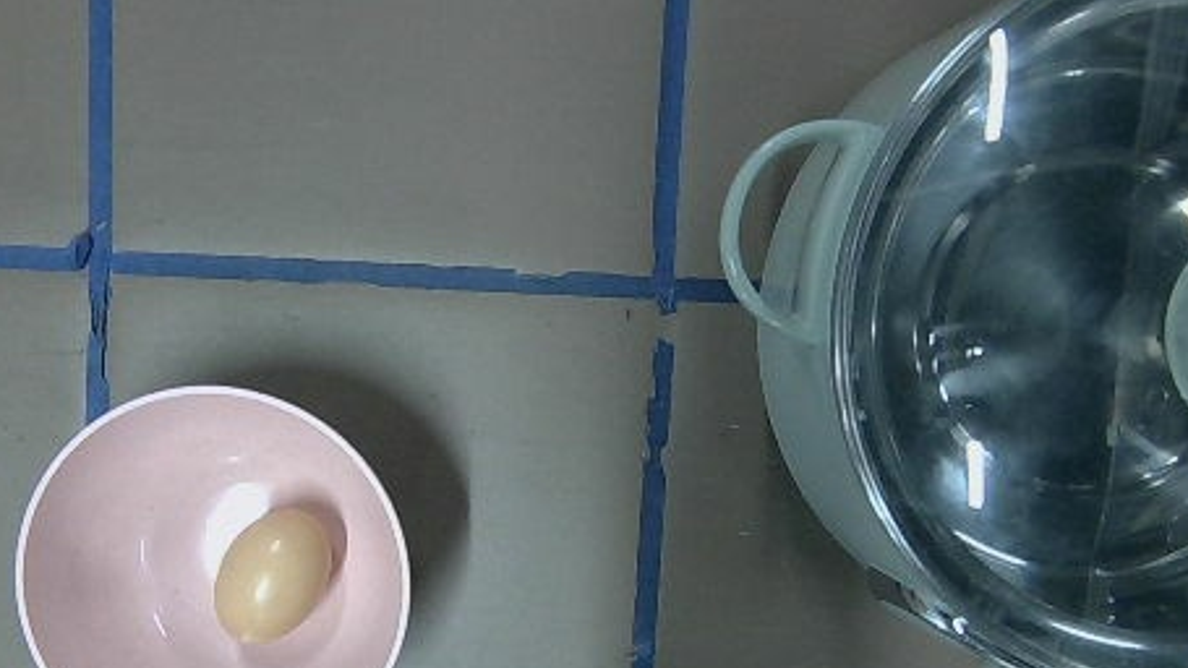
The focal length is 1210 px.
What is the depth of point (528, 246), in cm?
51.0
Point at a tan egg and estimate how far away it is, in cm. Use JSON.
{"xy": [275, 572], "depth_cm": 48.8}
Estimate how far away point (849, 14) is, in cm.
49.7
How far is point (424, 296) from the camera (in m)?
0.513
